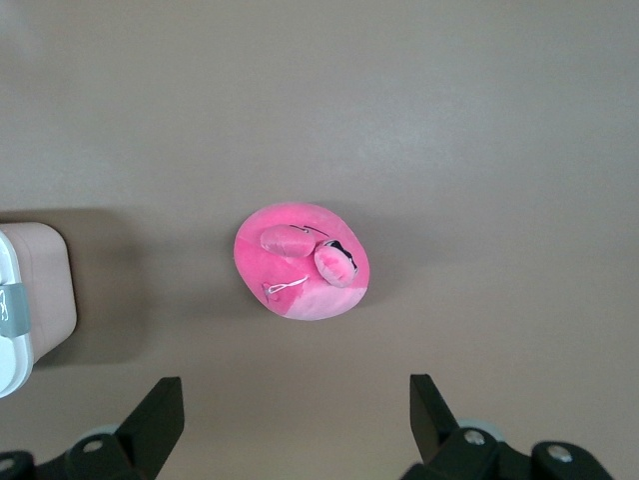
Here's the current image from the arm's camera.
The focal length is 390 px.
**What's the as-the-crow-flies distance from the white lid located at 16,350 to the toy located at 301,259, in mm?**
My estimate is 334 mm.

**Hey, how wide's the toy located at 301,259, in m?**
Somewhere near 0.153 m.

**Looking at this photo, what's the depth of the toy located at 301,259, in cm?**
I'd say 43.7 cm.

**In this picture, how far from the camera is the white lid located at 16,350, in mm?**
The depth is 428 mm.

